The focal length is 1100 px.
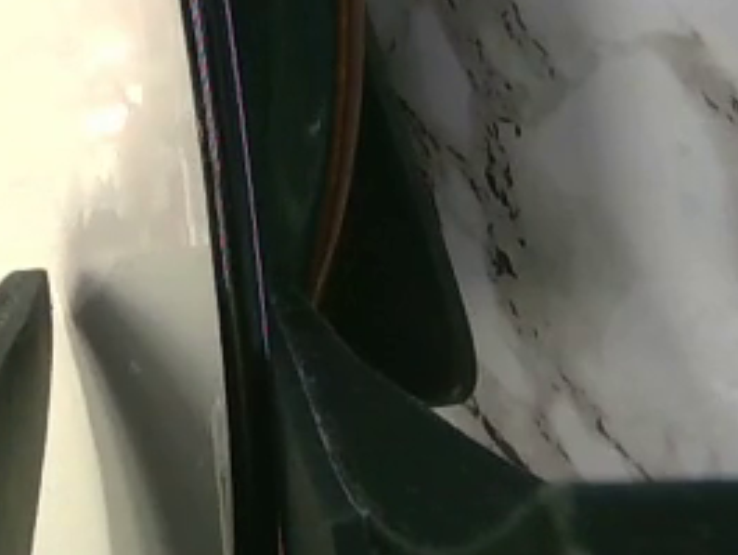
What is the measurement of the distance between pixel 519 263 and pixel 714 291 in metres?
0.030

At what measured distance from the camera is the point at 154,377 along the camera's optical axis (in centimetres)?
13.4

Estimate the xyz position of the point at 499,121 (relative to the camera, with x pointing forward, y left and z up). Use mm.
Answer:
(175, -20, 25)

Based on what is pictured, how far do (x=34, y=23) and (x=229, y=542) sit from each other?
0.073 meters

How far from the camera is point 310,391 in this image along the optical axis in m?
0.101

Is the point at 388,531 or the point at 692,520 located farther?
the point at 388,531

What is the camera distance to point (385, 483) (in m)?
0.081

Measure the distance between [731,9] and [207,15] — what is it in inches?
2.89

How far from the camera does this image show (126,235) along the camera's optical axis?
0.441 feet

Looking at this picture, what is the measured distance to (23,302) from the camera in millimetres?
128

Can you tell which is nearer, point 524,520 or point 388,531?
point 524,520

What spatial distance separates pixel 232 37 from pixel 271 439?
0.144 feet

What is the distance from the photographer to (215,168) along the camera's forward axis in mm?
118

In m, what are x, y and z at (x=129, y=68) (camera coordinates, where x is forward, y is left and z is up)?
(0.127, 0.029, 0.025)

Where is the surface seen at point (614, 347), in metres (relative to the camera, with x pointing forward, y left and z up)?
(0.176, -0.036, -0.010)

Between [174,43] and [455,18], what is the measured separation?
66mm

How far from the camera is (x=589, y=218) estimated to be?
0.563 feet

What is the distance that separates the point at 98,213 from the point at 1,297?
0.018 m

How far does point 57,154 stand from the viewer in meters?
0.146

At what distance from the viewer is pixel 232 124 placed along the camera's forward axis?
0.118 meters
